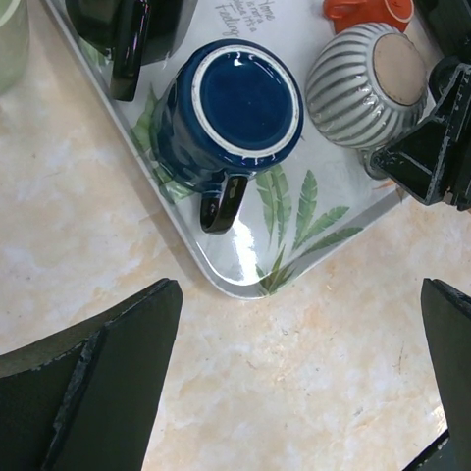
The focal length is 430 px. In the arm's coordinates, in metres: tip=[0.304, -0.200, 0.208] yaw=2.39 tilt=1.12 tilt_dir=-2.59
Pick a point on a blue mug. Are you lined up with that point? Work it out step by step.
Blue mug: pixel (227, 120)
Spot straight below the gripper: (174, 302)
Offset right in the picture ≈ 0.004 m
Offset up in the picture ≈ 0.106 m
Picture right, in the arm's axes = (cos(yaw), sin(yaw)) = (cos(2.39), sin(2.39)) = (-0.731, 0.683)
Picture up, in the arm's axes = (-sin(yaw), cos(yaw)) = (-0.683, -0.731)
Move = offset right · picture right + offset up · picture up = 0.004 · (-0.731, 0.683) + 0.106 · (-0.683, -0.731) = (-0.075, -0.075) m
New position = tip + move = (0.304, -0.200) + (-0.075, -0.075) = (0.229, -0.275) m
Length of the move = √((-0.075)² + (-0.075)²) = 0.106 m
Lined up (within 0.02 m)? 0.106 ≥ 0.02, so no
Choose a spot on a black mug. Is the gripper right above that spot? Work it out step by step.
Black mug: pixel (131, 28)
Spot straight below the gripper: (174, 302)
Offset right in the picture ≈ -0.053 m
Offset up in the picture ≈ 0.155 m
Picture right, in the arm's axes = (cos(yaw), sin(yaw)) = (cos(2.39), sin(2.39)) = (-0.731, 0.683)
Picture up, in the arm's axes = (-sin(yaw), cos(yaw)) = (-0.683, -0.731)
Move = offset right · picture right + offset up · picture up = -0.053 · (-0.731, 0.683) + 0.155 · (-0.683, -0.731) = (-0.067, -0.150) m
New position = tip + move = (0.304, -0.200) + (-0.067, -0.150) = (0.237, -0.350) m
Length of the move = √((-0.067)² + (-0.150)²) = 0.164 m
Lined up (within 0.02 m)? 0.164 ≥ 0.02, so no
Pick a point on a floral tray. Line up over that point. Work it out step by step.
Floral tray: pixel (314, 200)
Spot straight below the gripper: (174, 302)
Offset right in the picture ≈ 0.116 m
Offset up in the picture ≈ 0.092 m
Picture right, in the arm's axes = (cos(yaw), sin(yaw)) = (cos(2.39), sin(2.39)) = (-0.731, 0.683)
Picture up, in the arm's axes = (-sin(yaw), cos(yaw)) = (-0.683, -0.731)
Move = offset right · picture right + offset up · picture up = 0.116 · (-0.731, 0.683) + 0.092 · (-0.683, -0.731) = (-0.148, 0.012) m
New position = tip + move = (0.304, -0.200) + (-0.148, 0.012) = (0.156, -0.188) m
Length of the move = √((-0.148)² + 0.012²) = 0.148 m
Lined up already (within 0.02 m)? 0.148 ≥ 0.02, so no
